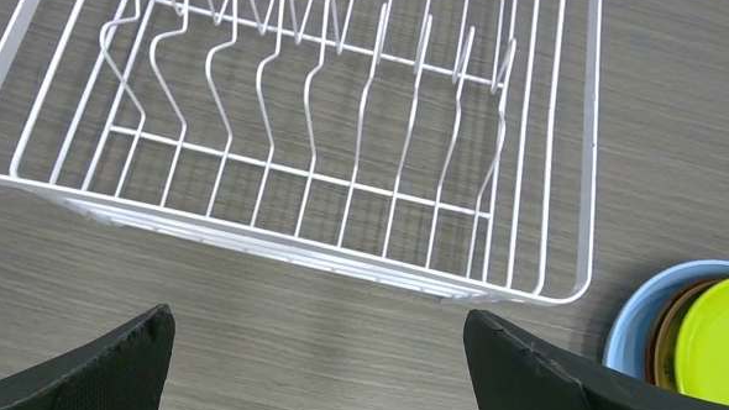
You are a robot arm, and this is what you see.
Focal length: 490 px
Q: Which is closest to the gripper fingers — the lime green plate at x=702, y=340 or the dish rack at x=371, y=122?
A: dish rack
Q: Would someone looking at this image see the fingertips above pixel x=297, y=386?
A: yes
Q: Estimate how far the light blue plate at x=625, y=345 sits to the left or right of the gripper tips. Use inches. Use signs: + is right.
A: 8.1
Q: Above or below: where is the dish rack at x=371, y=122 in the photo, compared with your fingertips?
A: above
